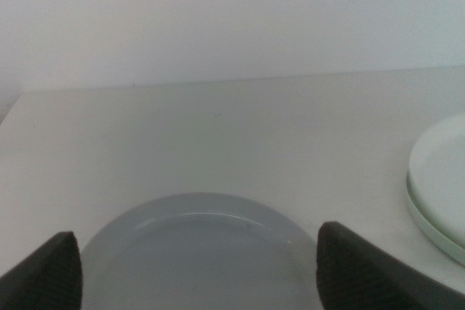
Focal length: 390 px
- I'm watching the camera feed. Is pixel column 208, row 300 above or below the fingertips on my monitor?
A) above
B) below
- B
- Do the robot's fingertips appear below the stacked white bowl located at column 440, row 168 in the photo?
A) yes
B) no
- A
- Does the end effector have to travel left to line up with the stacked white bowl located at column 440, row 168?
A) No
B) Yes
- A
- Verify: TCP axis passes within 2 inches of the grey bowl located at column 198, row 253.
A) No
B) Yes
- A
